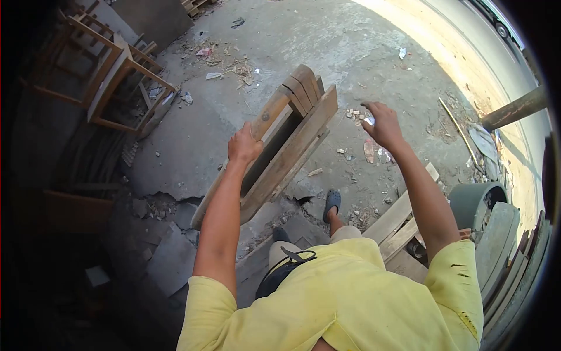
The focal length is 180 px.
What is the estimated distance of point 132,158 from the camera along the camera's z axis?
1.586m

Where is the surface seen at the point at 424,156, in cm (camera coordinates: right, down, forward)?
(121.2, -18.5, 116.6)

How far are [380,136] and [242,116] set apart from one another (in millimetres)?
1264

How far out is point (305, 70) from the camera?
0.435m

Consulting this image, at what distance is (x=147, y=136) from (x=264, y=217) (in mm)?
1537

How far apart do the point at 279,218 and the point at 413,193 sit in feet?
3.674

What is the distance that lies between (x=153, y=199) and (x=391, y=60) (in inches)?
114.18

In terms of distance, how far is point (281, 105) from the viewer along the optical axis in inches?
18.29

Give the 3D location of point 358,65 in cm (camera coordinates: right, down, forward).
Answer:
(69.2, -99.4, 127.6)

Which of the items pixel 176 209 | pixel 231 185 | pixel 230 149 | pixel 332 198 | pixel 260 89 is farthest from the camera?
pixel 176 209

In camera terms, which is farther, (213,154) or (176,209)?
(176,209)

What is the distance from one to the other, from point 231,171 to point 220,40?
2.092 meters

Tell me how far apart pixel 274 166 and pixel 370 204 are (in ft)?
3.113

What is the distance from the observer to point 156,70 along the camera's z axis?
1.581 m

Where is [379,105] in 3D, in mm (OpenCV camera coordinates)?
(248, -182, 381)

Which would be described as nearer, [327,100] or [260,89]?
[327,100]

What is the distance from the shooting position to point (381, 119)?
0.359 m

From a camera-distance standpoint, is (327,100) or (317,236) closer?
(327,100)

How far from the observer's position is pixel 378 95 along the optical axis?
1263 mm

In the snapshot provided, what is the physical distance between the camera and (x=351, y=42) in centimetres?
130.6

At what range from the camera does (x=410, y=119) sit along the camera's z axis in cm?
120.4

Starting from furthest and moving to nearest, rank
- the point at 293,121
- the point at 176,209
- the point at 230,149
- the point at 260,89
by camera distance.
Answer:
the point at 176,209 → the point at 260,89 → the point at 293,121 → the point at 230,149

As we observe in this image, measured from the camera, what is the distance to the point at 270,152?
67.2 cm
